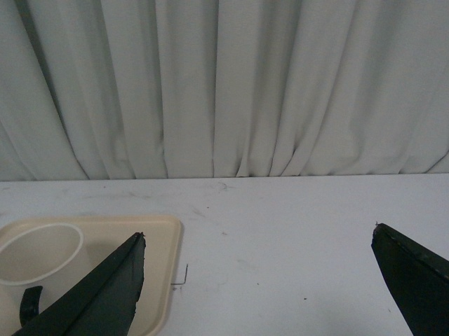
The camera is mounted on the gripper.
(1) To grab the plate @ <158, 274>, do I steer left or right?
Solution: Left.
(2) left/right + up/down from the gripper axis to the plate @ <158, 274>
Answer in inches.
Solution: Left: 4.1in / down: 10.2in.
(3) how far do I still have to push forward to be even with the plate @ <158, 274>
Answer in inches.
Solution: 7.7in.
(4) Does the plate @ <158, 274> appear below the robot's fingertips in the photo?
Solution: Yes.
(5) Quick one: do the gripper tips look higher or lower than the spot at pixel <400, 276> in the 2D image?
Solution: Higher.
